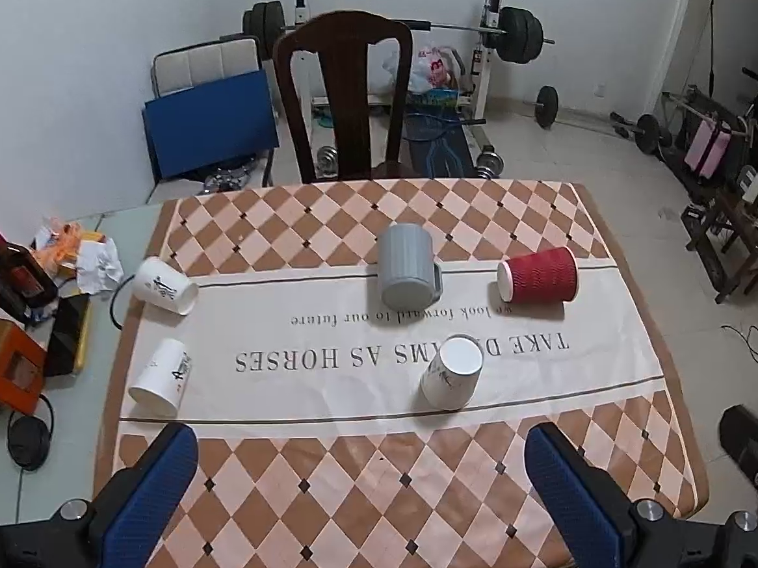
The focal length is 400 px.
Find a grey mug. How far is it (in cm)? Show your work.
Position in the image: (405, 268)
Edges: (410, 223), (410, 312)
Size in pixels = 312 - 223 = 89 px
Real size ≈ 13.0 cm
Depth = focal length × real size / size in pixels = 400 × 13.0 / 89 = 58.4 cm
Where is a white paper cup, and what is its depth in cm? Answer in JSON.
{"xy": [452, 373], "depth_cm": 44.0}
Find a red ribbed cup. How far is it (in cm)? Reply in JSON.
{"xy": [538, 275], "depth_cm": 54.2}
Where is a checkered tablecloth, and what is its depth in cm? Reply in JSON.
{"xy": [356, 492], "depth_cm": 44.2}
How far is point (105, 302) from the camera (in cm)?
61.0
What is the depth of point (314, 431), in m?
0.486
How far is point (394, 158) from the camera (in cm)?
135.1
